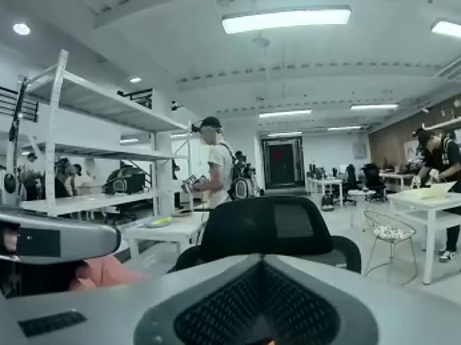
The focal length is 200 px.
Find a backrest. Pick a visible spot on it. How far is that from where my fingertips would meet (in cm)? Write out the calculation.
Where the fingertips would meet: at (247, 251), depth ~ 10.7 cm
Backrest: at (280, 224), depth ~ 54.5 cm
Forward = object depth - fingertip depth = 54.5 - 10.7 = 43.8 cm
Right of the fingertips ~ 6.4 cm
Down from the fingertips ~ 13.7 cm
Straight-line distance = sqrt(forward**2 + right**2 + down**2) = sqrt(43.8**2 + 6.4**2 + 13.7**2) = 46.3 cm
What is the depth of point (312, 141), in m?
5.652
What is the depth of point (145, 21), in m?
1.901
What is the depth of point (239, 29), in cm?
176.1
